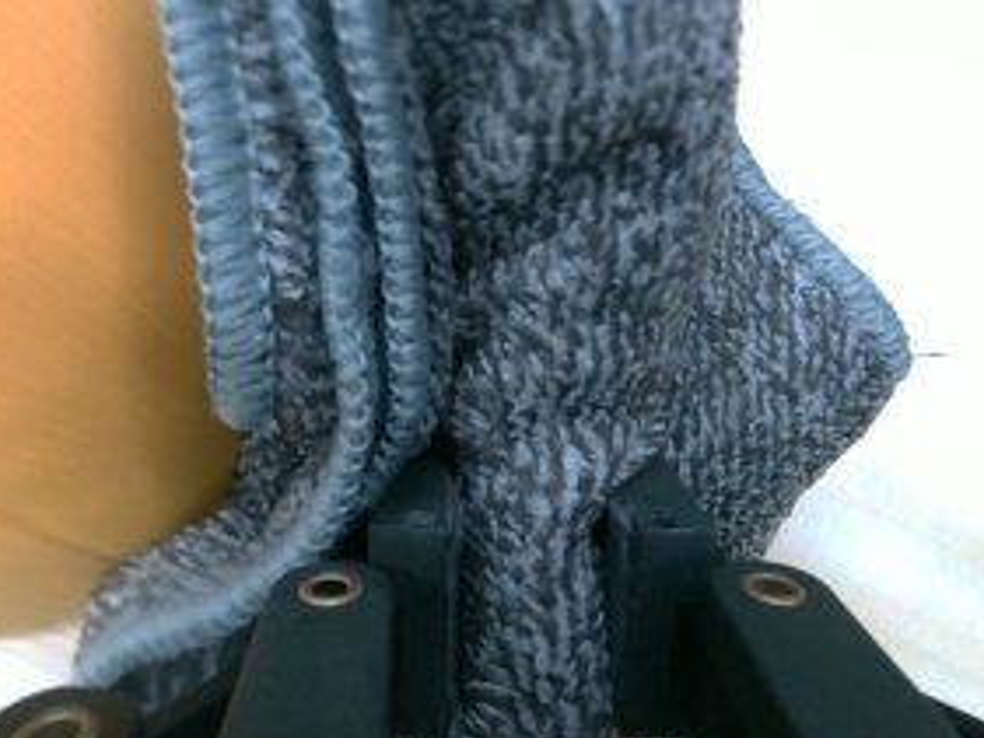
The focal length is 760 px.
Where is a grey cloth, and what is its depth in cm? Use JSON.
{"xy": [639, 306], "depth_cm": 8.1}
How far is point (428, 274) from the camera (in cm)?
8.0
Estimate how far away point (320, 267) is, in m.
0.08
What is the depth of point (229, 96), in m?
0.07
